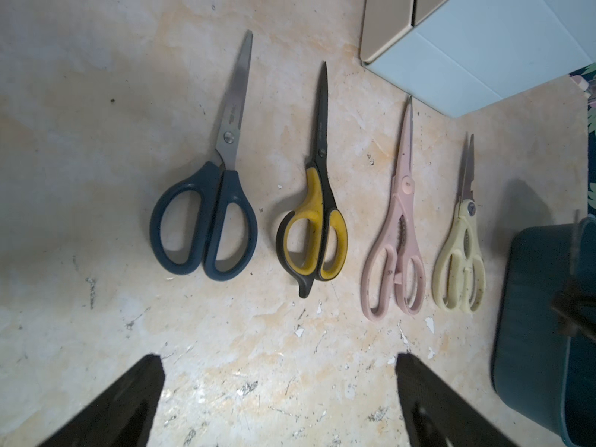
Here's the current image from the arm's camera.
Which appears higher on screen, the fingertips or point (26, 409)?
The fingertips

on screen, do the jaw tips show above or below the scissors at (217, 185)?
Below

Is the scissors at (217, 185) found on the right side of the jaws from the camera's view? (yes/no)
No

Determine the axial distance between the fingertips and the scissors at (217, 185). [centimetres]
9.6cm

